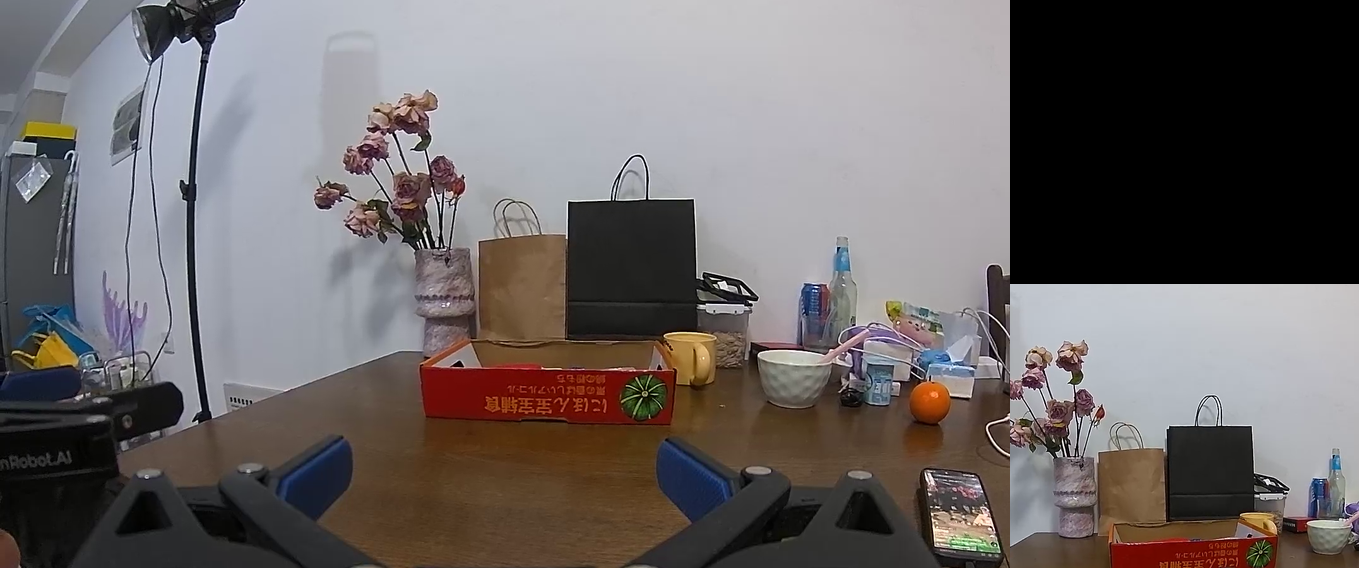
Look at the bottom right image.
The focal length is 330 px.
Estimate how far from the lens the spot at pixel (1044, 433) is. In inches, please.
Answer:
35.4 in.
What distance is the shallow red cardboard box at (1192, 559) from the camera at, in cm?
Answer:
56.5 cm.
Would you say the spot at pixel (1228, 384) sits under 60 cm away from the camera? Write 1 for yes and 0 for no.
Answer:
0
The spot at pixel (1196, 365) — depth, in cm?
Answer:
109.4 cm.
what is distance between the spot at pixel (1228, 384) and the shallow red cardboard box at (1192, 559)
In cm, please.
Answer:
66.3 cm.
